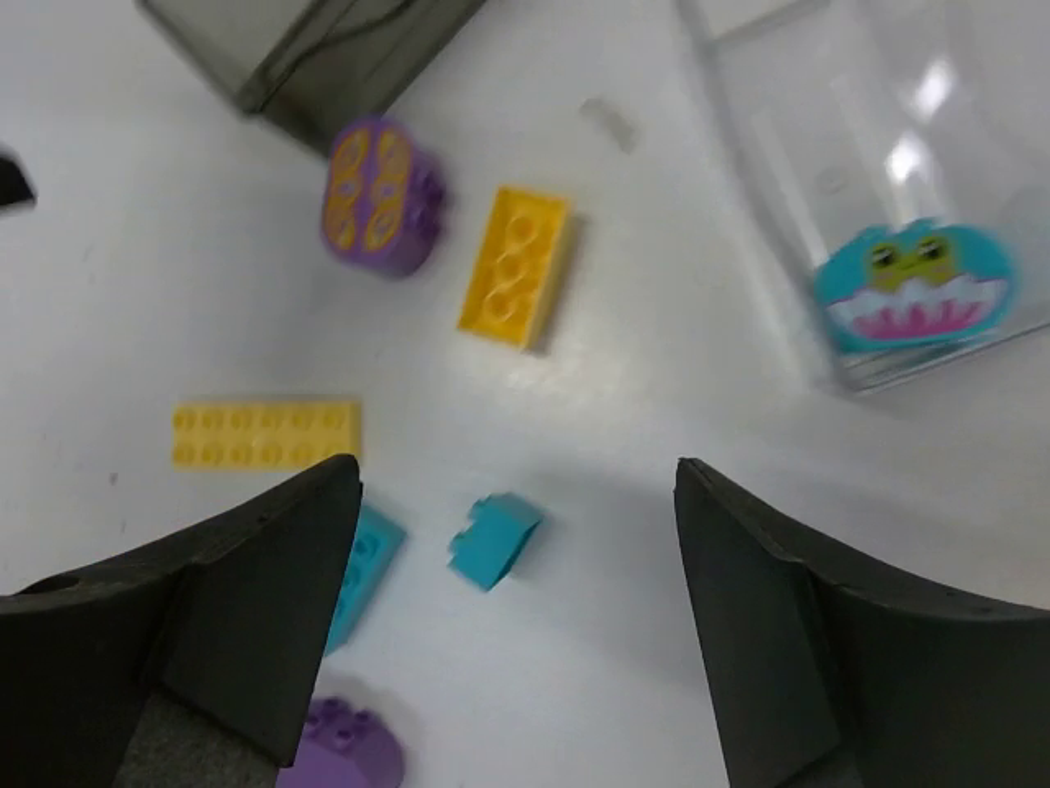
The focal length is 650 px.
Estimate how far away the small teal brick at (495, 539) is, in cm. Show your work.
True span ≈ 2.1 cm
Edges: (473, 525), (518, 554)
Span in the image = sqrt((518 - 473)^2 + (554 - 525)^2) = 54 px
Distance from the camera = focal length * true span / span in the image = 650 * 2.1 / 54 = 25.3 cm
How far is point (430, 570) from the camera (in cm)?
28.8
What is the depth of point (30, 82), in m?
0.35
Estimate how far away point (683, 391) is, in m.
0.27
